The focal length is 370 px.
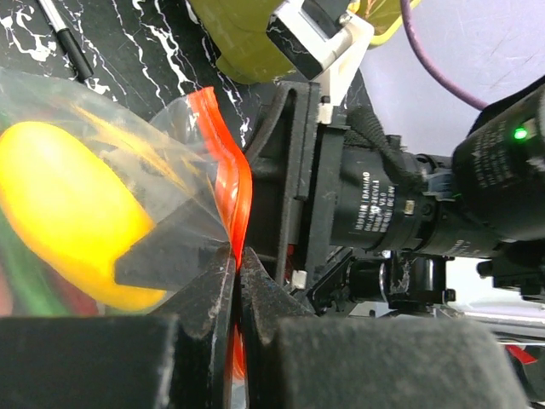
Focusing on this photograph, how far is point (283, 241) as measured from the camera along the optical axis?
16.1cm

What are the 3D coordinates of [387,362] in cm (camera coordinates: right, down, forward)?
(1.0, 1.4, 3.3)

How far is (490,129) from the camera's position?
16.0 centimetres

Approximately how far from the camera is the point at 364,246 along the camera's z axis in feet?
0.673

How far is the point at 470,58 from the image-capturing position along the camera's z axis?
60.7cm

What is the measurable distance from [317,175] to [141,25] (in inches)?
11.54

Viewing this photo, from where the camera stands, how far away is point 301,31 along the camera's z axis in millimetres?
173

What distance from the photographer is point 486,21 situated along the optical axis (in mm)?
578

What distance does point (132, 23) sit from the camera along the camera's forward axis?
0.351 meters

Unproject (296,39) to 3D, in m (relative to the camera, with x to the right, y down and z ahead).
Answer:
(0.011, -0.077, 0.173)

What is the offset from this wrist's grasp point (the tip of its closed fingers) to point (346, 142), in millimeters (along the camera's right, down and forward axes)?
(52, -52, 45)

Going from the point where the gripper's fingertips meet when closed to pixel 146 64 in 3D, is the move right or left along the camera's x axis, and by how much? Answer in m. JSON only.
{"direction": "left", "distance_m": 0.111}

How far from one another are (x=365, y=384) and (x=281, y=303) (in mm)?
57

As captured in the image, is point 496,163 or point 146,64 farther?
point 146,64

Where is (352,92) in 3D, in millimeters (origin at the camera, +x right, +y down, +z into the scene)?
(135, -192, 644)

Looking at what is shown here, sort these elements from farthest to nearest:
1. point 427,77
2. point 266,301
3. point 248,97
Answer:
point 427,77, point 248,97, point 266,301

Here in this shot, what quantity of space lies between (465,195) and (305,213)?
0.236 ft

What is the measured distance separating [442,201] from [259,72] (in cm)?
27.6

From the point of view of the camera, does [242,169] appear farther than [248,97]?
No

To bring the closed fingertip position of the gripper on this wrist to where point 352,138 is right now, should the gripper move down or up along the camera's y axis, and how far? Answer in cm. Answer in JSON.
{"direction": "up", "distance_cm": 5.4}

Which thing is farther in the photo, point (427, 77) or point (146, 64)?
point (427, 77)

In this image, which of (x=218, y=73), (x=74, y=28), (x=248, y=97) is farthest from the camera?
(x=248, y=97)

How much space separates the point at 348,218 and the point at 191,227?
78 millimetres

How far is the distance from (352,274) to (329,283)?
0.042m

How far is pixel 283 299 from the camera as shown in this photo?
90 millimetres

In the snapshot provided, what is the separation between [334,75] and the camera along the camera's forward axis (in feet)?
0.582

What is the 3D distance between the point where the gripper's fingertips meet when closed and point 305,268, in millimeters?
40
